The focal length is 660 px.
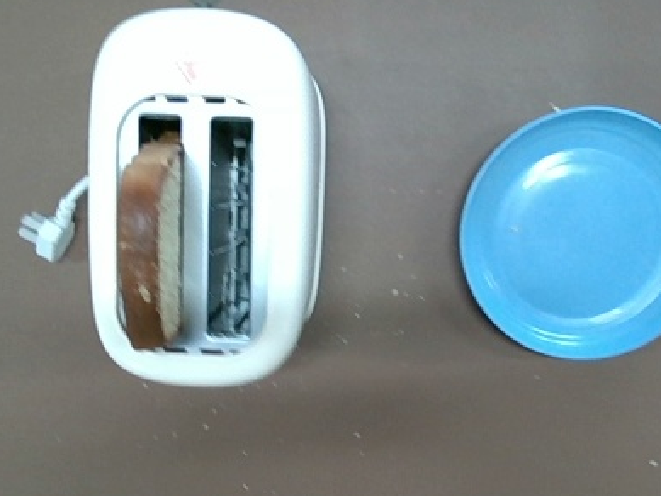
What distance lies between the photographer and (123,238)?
1.022 feet

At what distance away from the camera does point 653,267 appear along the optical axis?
0.535 metres

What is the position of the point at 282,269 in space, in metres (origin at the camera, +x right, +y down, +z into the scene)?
(-0.028, 0.013, 0.386)

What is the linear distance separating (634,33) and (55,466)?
1.982ft

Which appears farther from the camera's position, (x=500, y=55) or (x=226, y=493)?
(x=226, y=493)

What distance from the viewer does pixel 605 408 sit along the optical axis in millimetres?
556

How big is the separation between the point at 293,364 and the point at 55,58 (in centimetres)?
31.6

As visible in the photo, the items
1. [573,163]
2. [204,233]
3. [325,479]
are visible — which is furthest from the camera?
[325,479]

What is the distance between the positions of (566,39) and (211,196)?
12.59 inches

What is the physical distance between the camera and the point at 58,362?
558 millimetres

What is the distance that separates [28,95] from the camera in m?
0.537

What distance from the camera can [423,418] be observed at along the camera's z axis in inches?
21.97

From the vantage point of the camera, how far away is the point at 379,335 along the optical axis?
1.812ft

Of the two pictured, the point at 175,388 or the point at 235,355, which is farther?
the point at 175,388

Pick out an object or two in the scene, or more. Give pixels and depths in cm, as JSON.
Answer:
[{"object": "toaster", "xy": [208, 201], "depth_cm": 38.7}]

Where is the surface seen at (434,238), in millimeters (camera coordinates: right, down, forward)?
(85, -7, 544)

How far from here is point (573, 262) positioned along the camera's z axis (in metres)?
0.537

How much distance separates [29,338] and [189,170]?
27.4 cm
